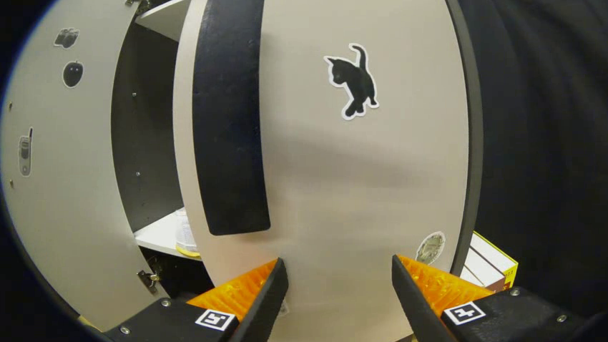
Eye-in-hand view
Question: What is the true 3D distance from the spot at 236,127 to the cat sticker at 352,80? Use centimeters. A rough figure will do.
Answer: ~8 cm.

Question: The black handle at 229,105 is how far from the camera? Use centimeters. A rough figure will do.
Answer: ~11 cm.

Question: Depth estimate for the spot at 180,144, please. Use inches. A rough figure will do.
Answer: ~5 in.

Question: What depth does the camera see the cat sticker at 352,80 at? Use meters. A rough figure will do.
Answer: ~0.13 m.

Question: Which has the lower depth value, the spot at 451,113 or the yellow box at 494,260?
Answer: The spot at 451,113.

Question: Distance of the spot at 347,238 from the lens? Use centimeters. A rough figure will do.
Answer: ~15 cm.

